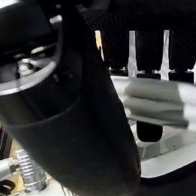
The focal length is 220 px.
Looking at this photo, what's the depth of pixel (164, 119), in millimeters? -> It's about 127 millimeters away.
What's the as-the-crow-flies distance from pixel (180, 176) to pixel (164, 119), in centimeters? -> approx 3.4 centimeters
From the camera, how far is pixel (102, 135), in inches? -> Depth: 2.6 inches.
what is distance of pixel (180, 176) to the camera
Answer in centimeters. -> Roughly 12.2 centimeters from the viewpoint.
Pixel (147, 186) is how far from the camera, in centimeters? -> Close to 11.9 centimeters.
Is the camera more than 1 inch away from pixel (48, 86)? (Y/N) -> Y
